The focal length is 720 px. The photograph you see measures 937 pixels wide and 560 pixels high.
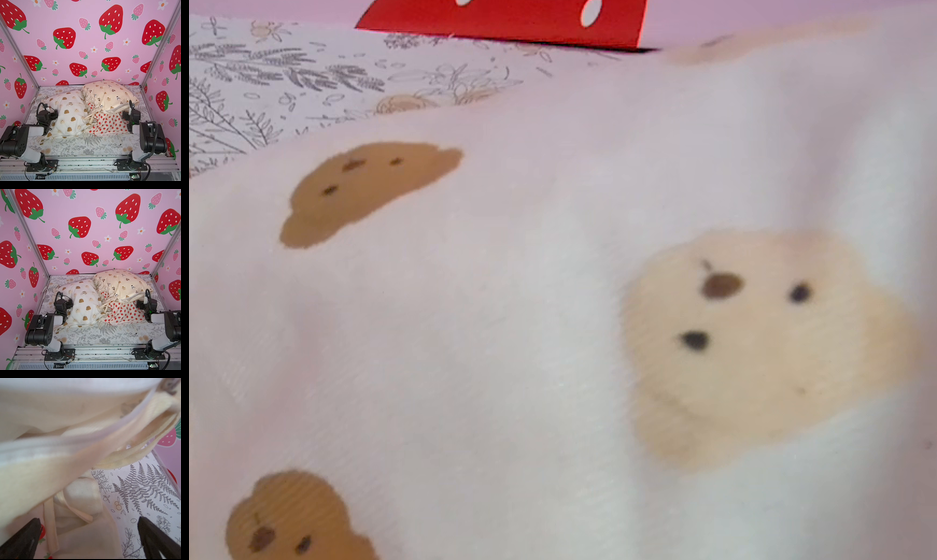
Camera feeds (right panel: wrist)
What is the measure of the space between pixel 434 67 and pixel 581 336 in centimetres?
27.8

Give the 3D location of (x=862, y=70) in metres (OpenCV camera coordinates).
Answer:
(0.042, -0.028, 0.135)

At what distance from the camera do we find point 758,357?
10.9 cm

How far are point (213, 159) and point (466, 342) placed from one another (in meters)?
0.223

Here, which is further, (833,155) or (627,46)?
(627,46)

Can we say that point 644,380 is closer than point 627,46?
Yes

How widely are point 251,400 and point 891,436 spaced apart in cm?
10.3

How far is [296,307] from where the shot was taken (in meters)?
0.132

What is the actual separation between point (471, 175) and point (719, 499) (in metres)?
0.066

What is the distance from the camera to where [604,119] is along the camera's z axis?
139mm

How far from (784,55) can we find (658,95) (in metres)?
0.020

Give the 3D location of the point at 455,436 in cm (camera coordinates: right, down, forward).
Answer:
(-1.6, 2.2, 10.8)

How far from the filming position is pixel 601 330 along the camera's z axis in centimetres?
11.2

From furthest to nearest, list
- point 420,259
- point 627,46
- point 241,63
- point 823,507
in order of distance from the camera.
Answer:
point 627,46 > point 241,63 > point 420,259 > point 823,507

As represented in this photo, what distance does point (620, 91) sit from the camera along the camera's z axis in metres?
0.145

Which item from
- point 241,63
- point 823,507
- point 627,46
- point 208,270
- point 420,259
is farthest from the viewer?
point 627,46

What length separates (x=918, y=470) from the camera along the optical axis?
0.331ft

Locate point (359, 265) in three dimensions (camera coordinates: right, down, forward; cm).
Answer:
(-3.7, -0.3, 12.8)

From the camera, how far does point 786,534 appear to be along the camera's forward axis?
0.100 meters

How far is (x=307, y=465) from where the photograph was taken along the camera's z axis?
0.376 ft

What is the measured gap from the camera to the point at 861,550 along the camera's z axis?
0.099m

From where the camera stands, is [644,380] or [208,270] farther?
[208,270]

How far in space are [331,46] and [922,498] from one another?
0.340 m
